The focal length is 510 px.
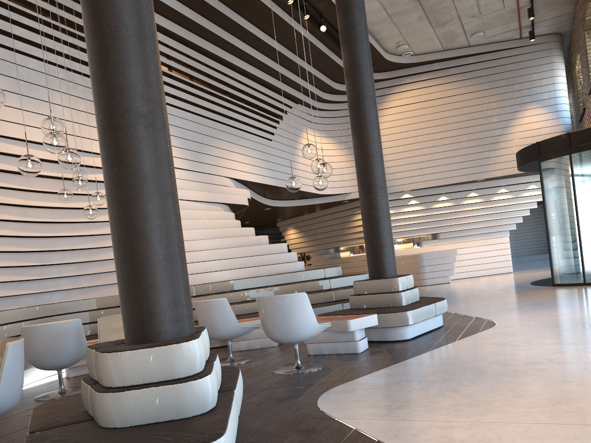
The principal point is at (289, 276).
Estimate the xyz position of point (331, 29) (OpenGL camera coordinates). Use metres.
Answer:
(0.92, 5.41, -11.12)

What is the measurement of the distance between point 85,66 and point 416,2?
7112 millimetres

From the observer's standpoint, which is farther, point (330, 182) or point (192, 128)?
point (330, 182)

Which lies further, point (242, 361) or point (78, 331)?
point (242, 361)

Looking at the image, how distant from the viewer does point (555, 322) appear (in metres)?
5.82

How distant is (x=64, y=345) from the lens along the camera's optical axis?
502 centimetres

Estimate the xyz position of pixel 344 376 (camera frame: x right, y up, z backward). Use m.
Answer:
(0.48, -0.87, -4.46)

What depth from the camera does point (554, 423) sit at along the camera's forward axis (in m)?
2.72

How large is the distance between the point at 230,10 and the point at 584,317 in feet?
25.1

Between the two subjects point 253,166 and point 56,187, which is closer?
point 56,187

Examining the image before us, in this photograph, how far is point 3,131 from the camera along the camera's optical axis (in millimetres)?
5763

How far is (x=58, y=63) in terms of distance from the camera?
6545 mm

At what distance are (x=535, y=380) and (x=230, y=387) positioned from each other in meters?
2.15

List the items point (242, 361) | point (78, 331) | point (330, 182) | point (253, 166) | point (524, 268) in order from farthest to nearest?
1. point (524, 268)
2. point (330, 182)
3. point (253, 166)
4. point (242, 361)
5. point (78, 331)

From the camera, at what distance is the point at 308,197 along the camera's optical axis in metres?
14.5

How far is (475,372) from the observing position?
4.01 metres

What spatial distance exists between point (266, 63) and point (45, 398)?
851cm

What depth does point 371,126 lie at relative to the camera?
652cm

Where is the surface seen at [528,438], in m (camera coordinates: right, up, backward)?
(1.20, -0.82, -2.56)

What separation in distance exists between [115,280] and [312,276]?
3111 mm

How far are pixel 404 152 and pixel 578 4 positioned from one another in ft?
16.4

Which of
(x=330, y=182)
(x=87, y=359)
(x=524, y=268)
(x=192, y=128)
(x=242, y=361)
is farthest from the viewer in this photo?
(x=524, y=268)

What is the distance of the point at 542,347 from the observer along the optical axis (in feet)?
15.1
